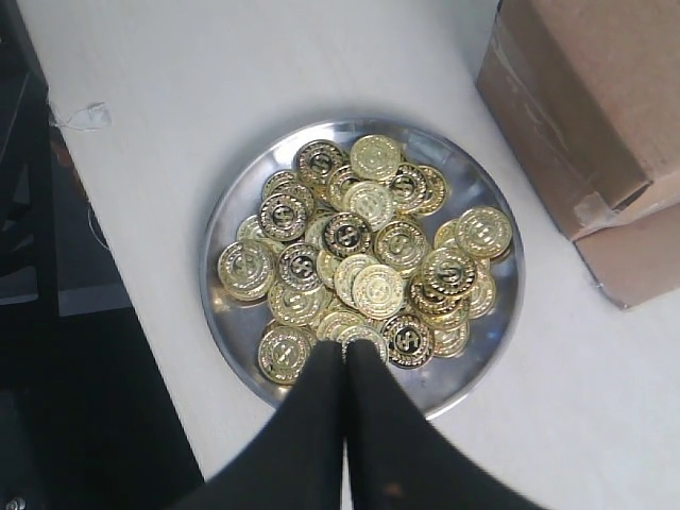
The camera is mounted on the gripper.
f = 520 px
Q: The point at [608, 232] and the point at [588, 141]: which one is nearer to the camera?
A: the point at [588, 141]
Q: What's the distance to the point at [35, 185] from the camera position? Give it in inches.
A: approx. 15.6 in
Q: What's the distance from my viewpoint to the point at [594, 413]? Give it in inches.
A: approx. 12.3 in
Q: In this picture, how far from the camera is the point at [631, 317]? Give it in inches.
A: approx. 12.8 in
